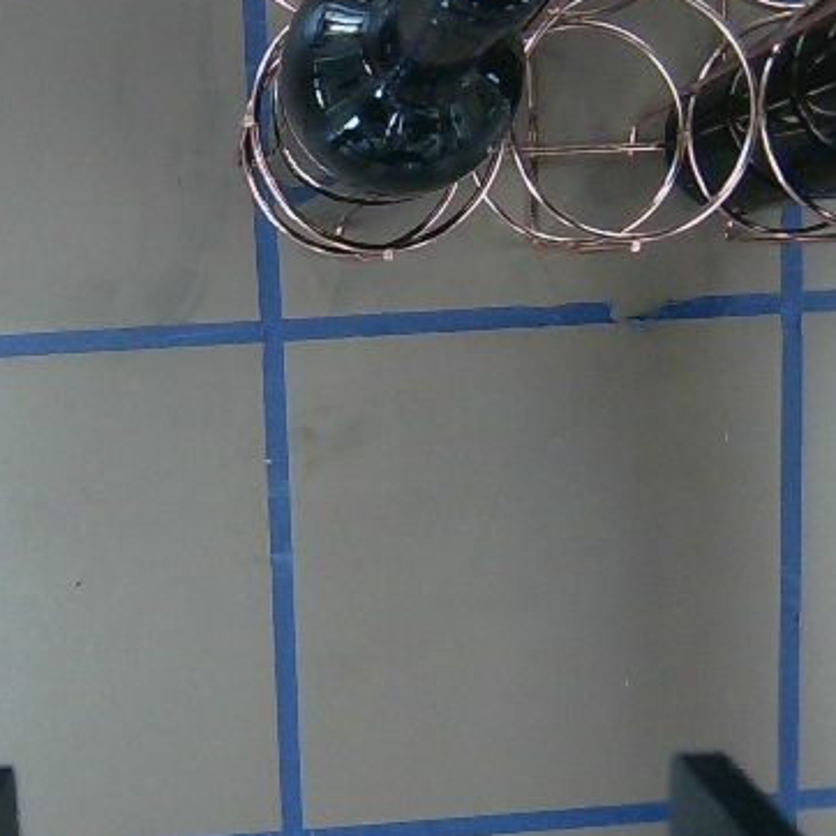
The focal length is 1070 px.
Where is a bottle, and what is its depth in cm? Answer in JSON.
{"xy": [402, 54], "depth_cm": 27.3}
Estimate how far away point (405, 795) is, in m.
0.50
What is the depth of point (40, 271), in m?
0.47
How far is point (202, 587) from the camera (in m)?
0.48
